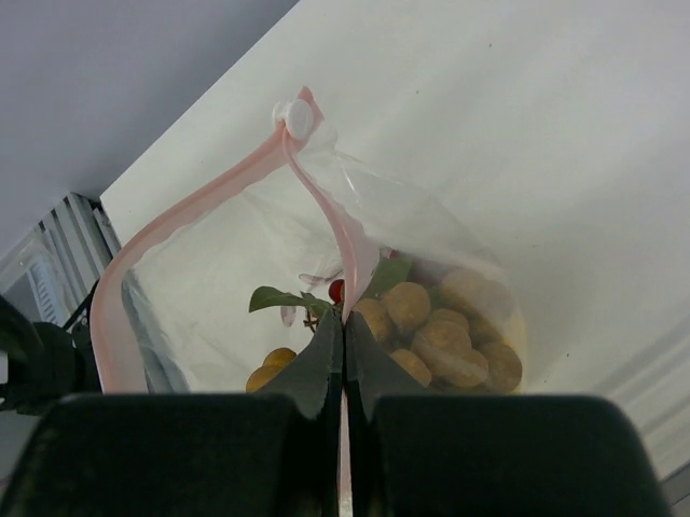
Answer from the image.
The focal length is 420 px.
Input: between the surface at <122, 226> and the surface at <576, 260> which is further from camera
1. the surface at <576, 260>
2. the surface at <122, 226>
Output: 2. the surface at <122, 226>
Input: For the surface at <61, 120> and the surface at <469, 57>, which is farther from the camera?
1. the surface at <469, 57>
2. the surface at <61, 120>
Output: 2. the surface at <61, 120>
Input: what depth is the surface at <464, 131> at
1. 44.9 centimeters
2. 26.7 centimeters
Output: 1. 44.9 centimeters
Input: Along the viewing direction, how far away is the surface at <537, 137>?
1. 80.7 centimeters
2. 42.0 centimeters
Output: 2. 42.0 centimeters
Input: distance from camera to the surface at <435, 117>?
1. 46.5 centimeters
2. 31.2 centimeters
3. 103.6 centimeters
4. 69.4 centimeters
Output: 1. 46.5 centimeters
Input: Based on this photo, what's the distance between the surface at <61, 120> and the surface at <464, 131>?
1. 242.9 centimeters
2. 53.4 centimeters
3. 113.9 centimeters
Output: 2. 53.4 centimeters
